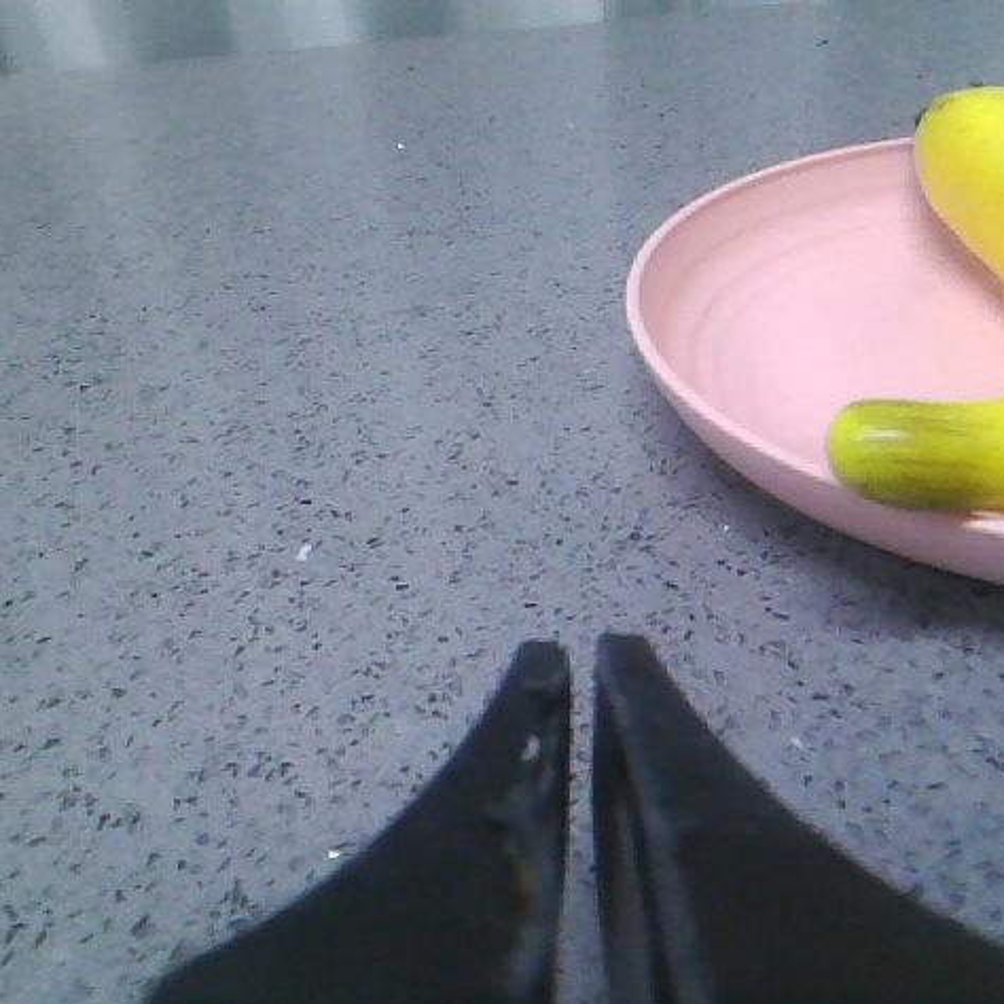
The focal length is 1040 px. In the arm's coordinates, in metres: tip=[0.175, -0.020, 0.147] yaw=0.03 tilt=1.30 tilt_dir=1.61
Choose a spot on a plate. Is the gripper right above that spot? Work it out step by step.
Plate: at (789, 318)
Going straight down, the gripper lands at: (576, 969)
Error right in the image ≈ 0.059 m
Error up in the image ≈ 0.179 m
Image right, in the arm's axes = (cos(yaw), sin(yaw)) = (cos(0.03), sin(0.03)) = (1.000, 0.030)
Image up, in the arm's axes = (-sin(yaw), cos(yaw)) = (-0.030, 1.000)
Move = error right × image right + error up × image up = 0.059 × (1.000, 0.030) + 0.179 × (-0.030, 1.000) = (0.054, 0.181) m
New position = tip + move = (0.175, -0.020) + (0.054, 0.181) = (0.229, 0.161) m
Length of the move = √(0.054² + 0.181²) = 0.189 m
Lined up (within 0.02 m)? 0.189 ≥ 0.02, so no
